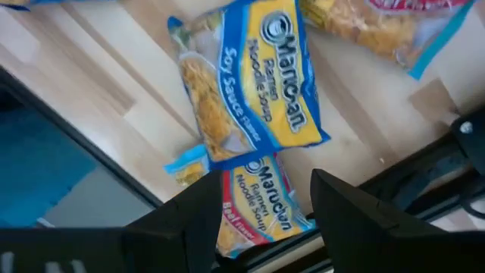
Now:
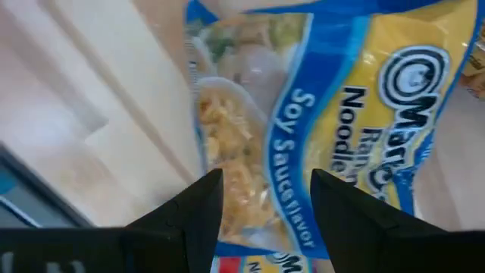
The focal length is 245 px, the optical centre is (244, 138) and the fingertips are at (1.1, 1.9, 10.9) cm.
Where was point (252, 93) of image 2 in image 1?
[206, 56]
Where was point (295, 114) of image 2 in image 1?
[229, 62]
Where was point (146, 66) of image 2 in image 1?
[152, 60]
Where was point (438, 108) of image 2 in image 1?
[298, 41]
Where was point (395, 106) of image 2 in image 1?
[274, 44]
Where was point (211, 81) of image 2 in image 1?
[185, 55]
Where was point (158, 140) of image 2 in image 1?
[167, 106]
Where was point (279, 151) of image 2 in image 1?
[227, 85]
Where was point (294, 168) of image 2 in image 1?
[238, 94]
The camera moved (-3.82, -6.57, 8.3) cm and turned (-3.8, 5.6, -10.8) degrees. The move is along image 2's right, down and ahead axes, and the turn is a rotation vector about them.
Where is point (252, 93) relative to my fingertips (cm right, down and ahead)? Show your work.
Same point in image 1: (206, 56)
Lens distortion: small
With the camera's turn undone = (206, 56) rotated by (3.8, -5.6, 10.8) degrees = (198, 28)
Shift in y = 28 - 93 = -65 px
Pixels from centre = 28 - 138 = -110 px
Depth = (focal length * move down - pixels from centre * move ahead) / shift = (245 * (-6.57) - (-110) * 8.3) / (-65) = (-1609.65 - (-913)) / (-65) = -696.65 / (-65) = 10.7 cm
Right of the camera = (x - centre x) * depth / focal length = (252 - 244) * 10.7 / 245 = 0.3 cm
Down from the camera = (y - centre y) * depth / focal length = (93 - 138) * 10.7 / 245 = -2.0 cm
Offset = (right, down, depth) - fingertips = (0.3, -2.0, 10.7) - (1.1, 1.9, 10.9) = (-0.8, -3.9, -0.2) cm
Between the fingers? no
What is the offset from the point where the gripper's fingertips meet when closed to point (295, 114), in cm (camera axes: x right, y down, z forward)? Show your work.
Same point in image 1: (229, 62)
Lens distortion: small
With the camera's turn undone = (229, 62) rotated by (3.8, -5.6, 10.8) degrees = (221, 39)
Shift in y = 39 - 114 = -75 px
Pixels from centre = 39 - 138 = -99 px
Depth = (focal length * move down - pixels from centre * move ahead) / shift = (245 * (-6.57) - (-99) * 8.3) / (-75) = (-1609.65 - (-821.7)) / (-75) = -787.95 / (-75) = 10.5 cm
Right of the camera = (x - centre x) * depth / focal length = (295 - 244) * 10.5 / 245 = 2.2 cm
Down from the camera = (y - centre y) * depth / focal length = (114 - 138) * 10.5 / 245 = -1.0 cm
Offset = (right, down, depth) - fingertips = (2.2, -1.0, 10.5) - (1.1, 1.9, 10.9) = (1.1, -2.9, -0.4) cm
Between the fingers? no
